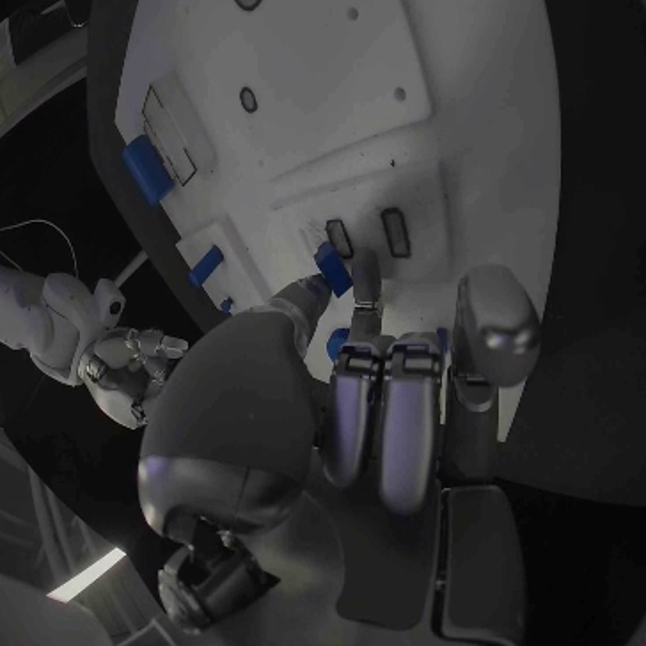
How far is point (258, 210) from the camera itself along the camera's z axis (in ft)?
0.58

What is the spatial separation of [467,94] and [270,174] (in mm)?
112

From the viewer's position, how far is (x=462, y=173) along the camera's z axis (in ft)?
0.28

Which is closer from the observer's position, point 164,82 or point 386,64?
point 386,64

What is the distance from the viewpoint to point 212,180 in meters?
0.18

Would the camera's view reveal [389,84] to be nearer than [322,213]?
Yes

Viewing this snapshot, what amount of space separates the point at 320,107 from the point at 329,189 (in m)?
0.04

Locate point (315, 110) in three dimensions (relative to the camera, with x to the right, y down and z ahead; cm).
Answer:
(-0.3, -7.9, 9.5)

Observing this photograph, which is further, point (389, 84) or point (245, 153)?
point (245, 153)

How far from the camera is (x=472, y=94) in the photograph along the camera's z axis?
0.214 feet

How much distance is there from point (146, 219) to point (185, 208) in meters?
0.24

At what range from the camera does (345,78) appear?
7.9 cm

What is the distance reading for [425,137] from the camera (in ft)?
0.28

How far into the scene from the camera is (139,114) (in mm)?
171

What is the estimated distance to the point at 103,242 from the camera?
0.91 m

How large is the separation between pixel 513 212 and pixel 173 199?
32.4 cm

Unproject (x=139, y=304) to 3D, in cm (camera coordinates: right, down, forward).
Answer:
(-98.9, -7.3, 107.6)

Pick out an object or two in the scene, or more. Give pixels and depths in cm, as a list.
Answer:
- small blue peg (334, 270): 13.4 cm
